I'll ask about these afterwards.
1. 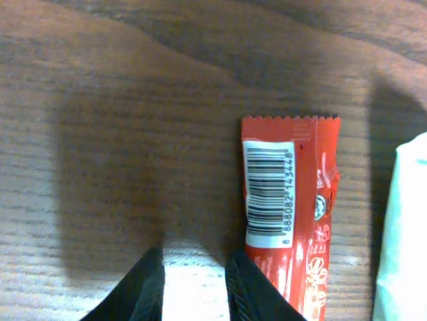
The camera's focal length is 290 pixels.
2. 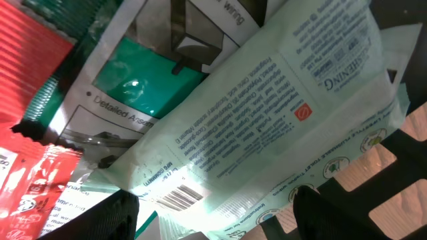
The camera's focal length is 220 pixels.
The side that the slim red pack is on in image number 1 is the right.
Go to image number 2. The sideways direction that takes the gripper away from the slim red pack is right.
